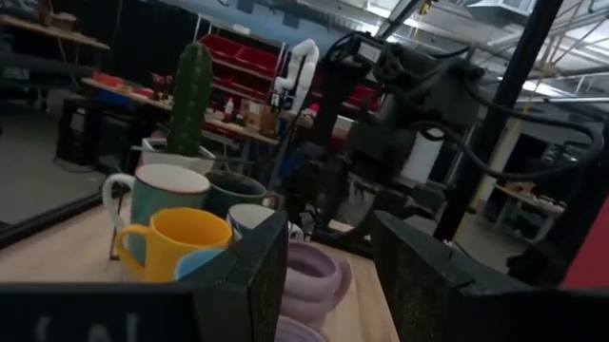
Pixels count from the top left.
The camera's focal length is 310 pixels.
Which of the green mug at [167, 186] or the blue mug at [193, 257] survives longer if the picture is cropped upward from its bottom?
the green mug
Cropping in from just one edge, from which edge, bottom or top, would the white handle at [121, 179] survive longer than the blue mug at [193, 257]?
bottom
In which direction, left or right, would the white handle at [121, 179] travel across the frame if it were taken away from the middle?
left
